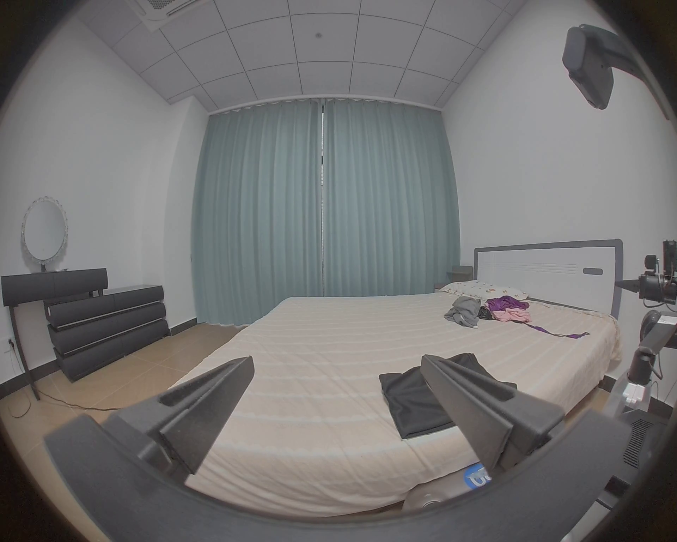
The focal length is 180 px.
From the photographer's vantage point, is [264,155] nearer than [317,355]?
No

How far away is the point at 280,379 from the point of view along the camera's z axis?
0.450 m

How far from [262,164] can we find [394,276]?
1.994 m

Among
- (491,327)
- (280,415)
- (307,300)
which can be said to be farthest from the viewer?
(307,300)

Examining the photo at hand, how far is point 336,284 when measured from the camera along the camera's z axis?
196.5cm

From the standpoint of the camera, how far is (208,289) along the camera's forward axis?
1.901m

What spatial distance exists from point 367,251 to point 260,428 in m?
1.831

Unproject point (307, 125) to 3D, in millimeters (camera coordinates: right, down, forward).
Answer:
(-366, -1773, 1853)

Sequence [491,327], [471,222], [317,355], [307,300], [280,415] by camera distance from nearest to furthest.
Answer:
[280,415] → [317,355] → [491,327] → [307,300] → [471,222]

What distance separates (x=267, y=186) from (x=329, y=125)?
1.073m

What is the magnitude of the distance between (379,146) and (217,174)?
2.012 m

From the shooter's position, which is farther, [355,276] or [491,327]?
[355,276]

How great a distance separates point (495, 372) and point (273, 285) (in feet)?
6.365

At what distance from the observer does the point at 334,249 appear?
6.387ft

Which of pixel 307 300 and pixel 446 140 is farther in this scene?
pixel 446 140

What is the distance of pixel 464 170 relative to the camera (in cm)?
173.7

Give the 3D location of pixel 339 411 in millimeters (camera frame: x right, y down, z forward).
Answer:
(3, 305, 339)

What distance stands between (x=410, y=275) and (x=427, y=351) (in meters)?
1.521

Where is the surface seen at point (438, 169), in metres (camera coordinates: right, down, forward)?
(1.260, -1.272, 1.945)

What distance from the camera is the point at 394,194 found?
1.940 meters

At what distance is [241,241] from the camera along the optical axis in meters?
1.891

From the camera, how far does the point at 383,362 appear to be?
0.545 metres

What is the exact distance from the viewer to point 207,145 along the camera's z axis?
1.820m
